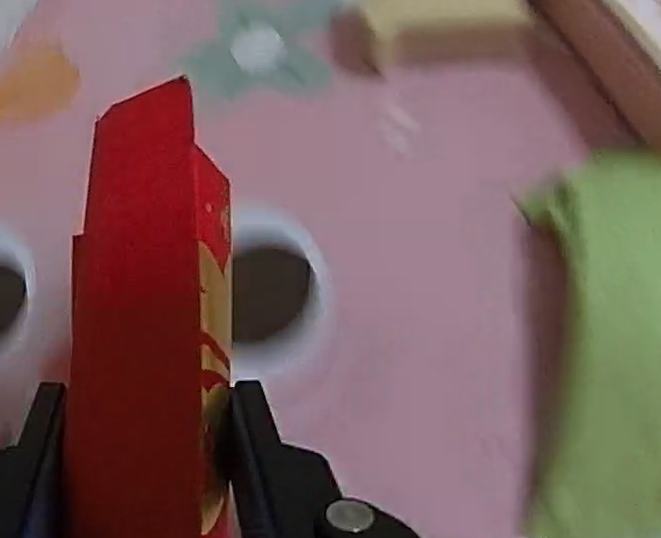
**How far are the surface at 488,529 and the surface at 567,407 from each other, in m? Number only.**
0.042

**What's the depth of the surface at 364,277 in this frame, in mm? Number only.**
199

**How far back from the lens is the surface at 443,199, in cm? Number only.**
20.4

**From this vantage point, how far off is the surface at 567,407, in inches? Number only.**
6.2

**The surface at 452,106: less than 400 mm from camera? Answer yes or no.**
yes

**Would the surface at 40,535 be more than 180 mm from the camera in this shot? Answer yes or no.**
no

